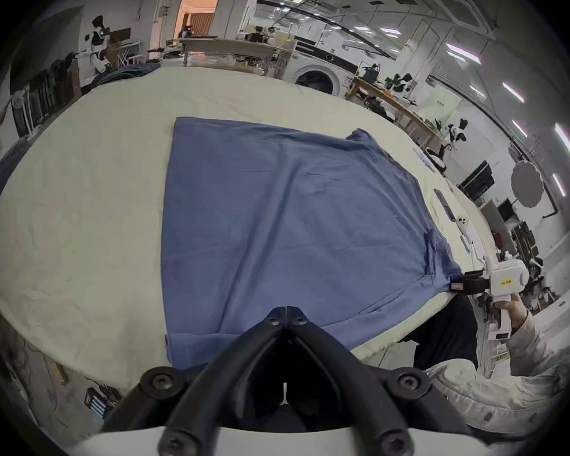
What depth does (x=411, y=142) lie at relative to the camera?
3.230 feet

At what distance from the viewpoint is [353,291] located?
23.4cm

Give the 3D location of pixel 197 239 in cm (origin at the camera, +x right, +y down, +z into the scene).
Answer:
(-10.4, 1.3, 19.7)

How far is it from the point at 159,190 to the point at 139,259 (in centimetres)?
10.2

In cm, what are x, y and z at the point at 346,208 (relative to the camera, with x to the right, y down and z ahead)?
(11.3, -3.6, 31.6)

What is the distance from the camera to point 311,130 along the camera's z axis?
0.451 metres

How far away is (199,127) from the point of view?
304mm

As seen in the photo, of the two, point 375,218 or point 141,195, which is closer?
point 141,195

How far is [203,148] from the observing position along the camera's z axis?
27.7 cm

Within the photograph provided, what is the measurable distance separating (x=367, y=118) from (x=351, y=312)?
1.014 metres

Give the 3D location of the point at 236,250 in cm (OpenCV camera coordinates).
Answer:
(-5.8, 2.6, 20.8)

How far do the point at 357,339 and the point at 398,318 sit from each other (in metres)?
0.100

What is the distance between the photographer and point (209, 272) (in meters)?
0.182

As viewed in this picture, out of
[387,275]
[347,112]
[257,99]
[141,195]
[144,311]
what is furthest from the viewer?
[347,112]

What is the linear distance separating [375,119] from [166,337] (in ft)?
4.287

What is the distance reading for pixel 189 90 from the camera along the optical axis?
0.398 meters

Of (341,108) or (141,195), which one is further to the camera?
(341,108)

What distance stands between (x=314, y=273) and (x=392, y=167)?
512mm

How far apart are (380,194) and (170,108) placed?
22.03 inches

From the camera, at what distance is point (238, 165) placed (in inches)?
11.15

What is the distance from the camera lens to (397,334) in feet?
0.725

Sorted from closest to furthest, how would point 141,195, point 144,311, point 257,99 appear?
point 144,311, point 141,195, point 257,99

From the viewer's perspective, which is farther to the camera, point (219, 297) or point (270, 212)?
point (270, 212)
